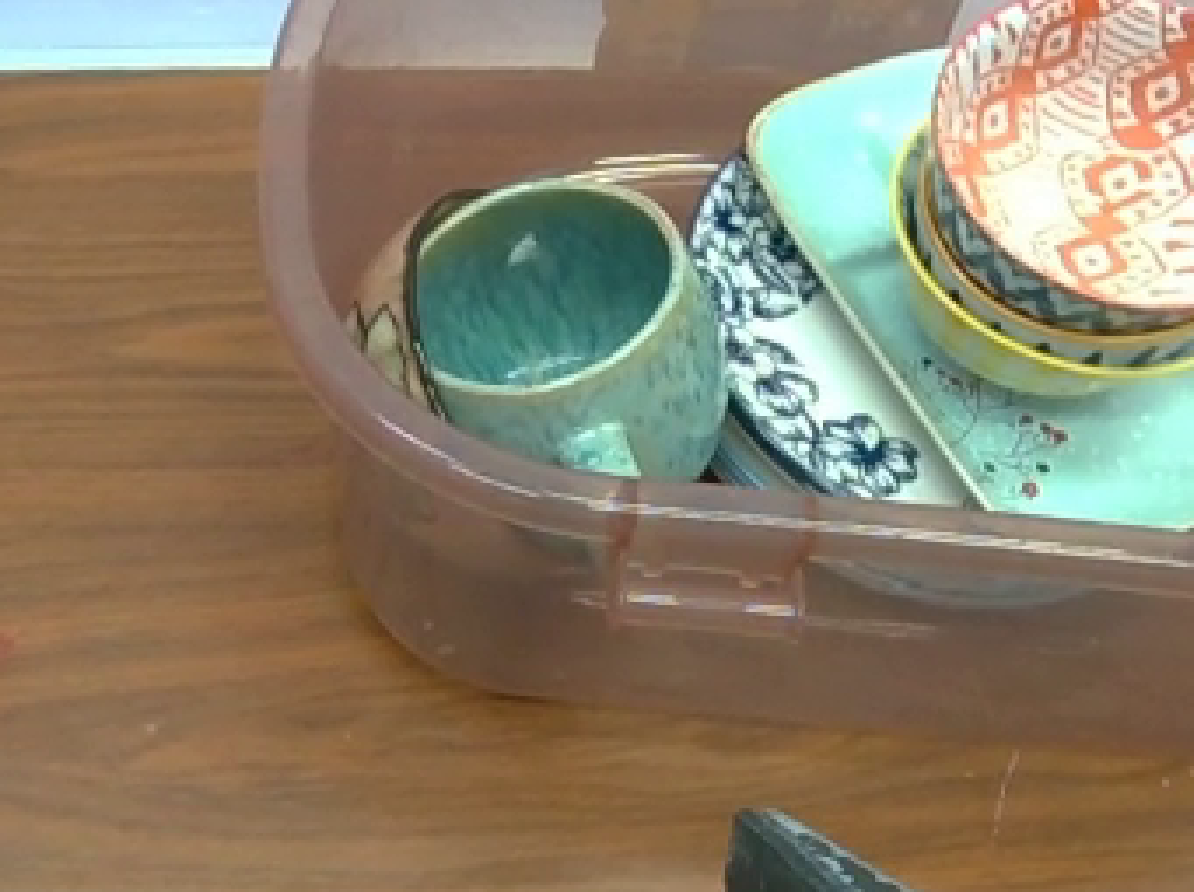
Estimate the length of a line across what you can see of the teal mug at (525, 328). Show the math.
Physical size ≈ 9.2 cm
Edge pixels: (407, 328), (716, 328)
Size in pixels = 716 − 407 = 309 px
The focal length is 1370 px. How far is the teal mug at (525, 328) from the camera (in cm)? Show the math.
Distance from the camera = focal length × physical size / size in pixels = 1370 × 9.2 / 309 = 40.8 cm
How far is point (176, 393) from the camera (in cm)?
52.0
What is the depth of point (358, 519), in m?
0.425
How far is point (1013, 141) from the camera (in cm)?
45.3
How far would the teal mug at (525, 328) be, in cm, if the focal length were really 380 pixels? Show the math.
Distance from the camera = focal length × physical size / size in pixels = 380 × 9.2 / 309 = 11.3 cm
